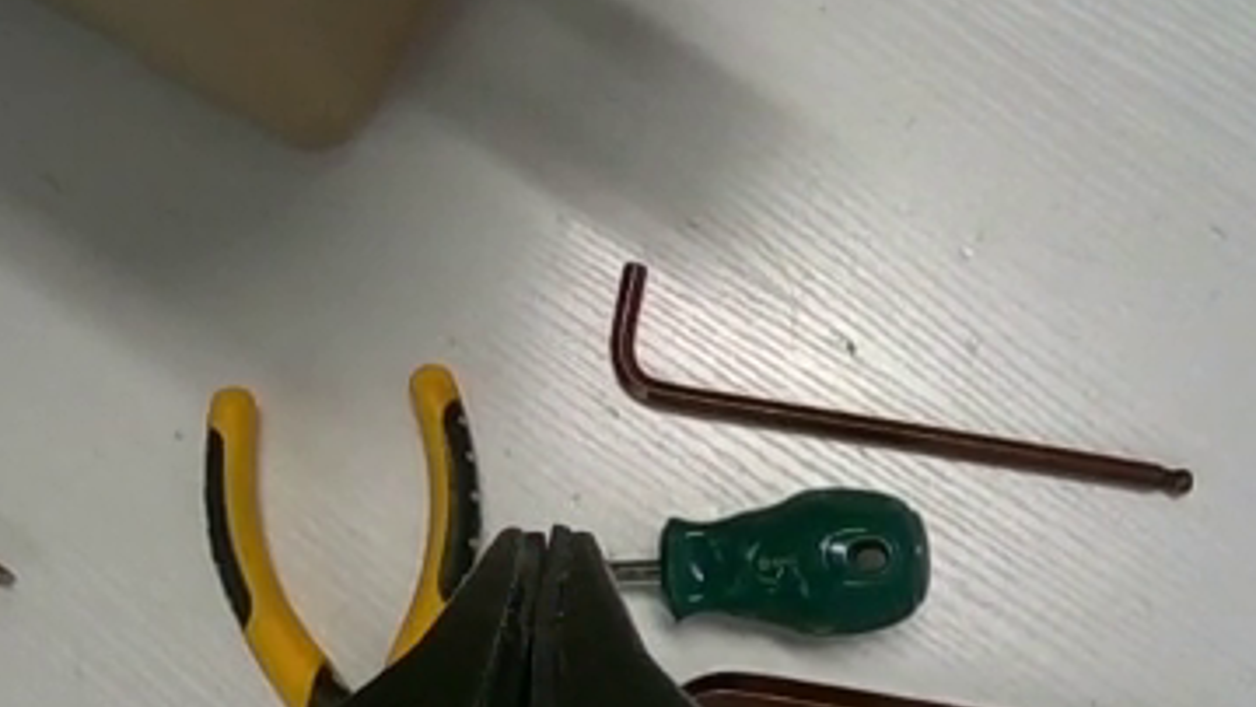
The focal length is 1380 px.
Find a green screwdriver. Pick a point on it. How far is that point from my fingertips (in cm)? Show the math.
Where the fingertips would meet: at (548, 566), depth ≈ 14.9 cm
Green screwdriver: at (799, 561), depth ≈ 30.8 cm
Forward = object depth - fingertip depth = 30.8 - 14.9 = 15.9 cm
Right of the fingertips ≈ 5.0 cm
Down from the fingertips ≈ 1.7 cm
Total distance = sqrt(forward^2 + right^2 + down^2) = sqrt(15.9^2 + 5.0^2 + 1.7^2) = 16.8 cm
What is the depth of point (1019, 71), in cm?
35.3
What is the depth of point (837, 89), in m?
0.355
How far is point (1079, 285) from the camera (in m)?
0.342
